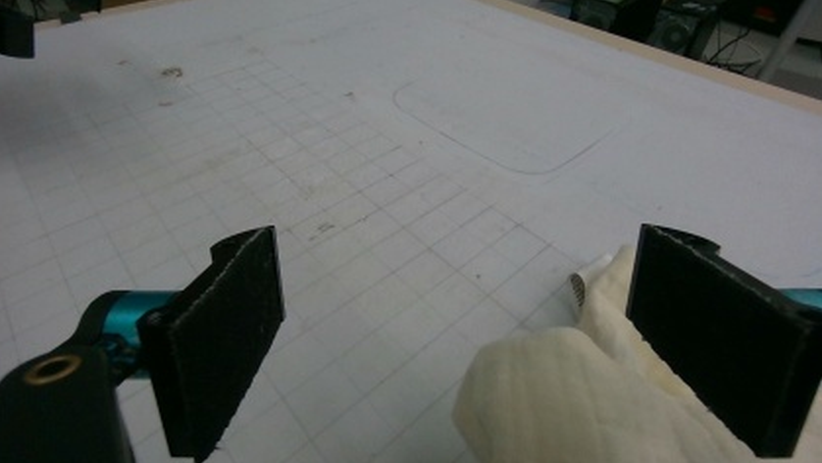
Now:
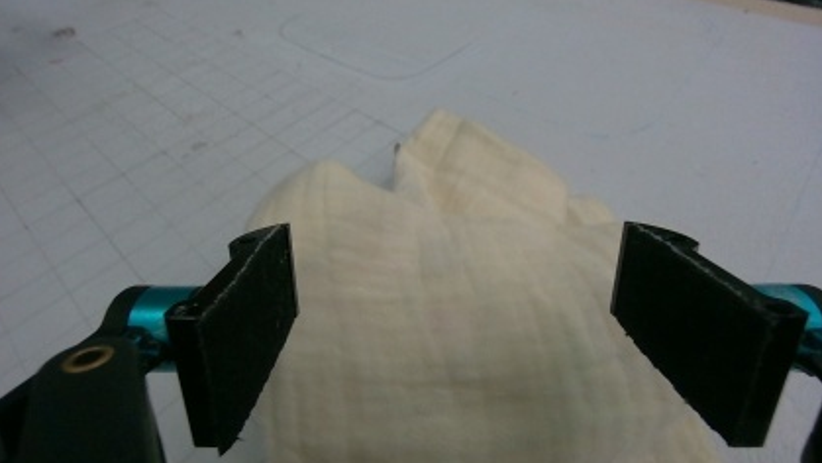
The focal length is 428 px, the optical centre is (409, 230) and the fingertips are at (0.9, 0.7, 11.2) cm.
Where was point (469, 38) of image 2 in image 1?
[597, 133]
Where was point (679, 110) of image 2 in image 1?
out of view
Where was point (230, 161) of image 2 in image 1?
[363, 252]
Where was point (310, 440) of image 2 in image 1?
out of view
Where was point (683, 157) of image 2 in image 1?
out of view
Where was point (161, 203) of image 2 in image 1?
[293, 295]
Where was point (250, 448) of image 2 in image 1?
out of view
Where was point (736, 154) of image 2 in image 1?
out of view
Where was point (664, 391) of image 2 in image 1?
out of view
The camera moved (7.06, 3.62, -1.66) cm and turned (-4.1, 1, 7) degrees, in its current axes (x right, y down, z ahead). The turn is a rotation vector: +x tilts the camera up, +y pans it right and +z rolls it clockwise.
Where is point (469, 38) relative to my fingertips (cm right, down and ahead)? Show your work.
Match in image 1: (597, 133)
Lens distortion: small
Corrected for the turn = (597, 133) rotated by (4.1, -1, -7) degrees = (577, 79)
Disparity in x = 577 - 469 = 108 px
Pixels from centre = 577 - 409 = 168 px
Depth = (focal length * move right - pixels from centre * move ahead) / disparity = (428 * 7.06 - 168 * (-1.66)) / 108 = (3021.68 - (-278.88)) / 108 = 3300.56 / 108 = 30.6 cm
Right of the camera ≈ 4.3 cm
Down from the camera ≈ -13.9 cm
From the fingertips = (right, down, depth) - fingertips = (4.3, -13.9, 30.6) - (0.9, 0.7, 11.2) = (3.4, -14.6, 19.4) cm
Would the fingertips close on that exact spot? no
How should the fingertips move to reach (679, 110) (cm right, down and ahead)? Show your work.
Match in image 1: out of view, so can't triangulate
Depth by eye ≈ 23.6 cm
Right of the camera ≈ 15.1 cm
Down from the camera ≈ -6.7 cm
From the fingertips = (right, down, depth) - fingertips = (15.1, -6.7, 23.6) - (0.9, 0.7, 11.2) = (14.2, -7.4, 12.4) cm
Would the fingertips close on that exact spot? no
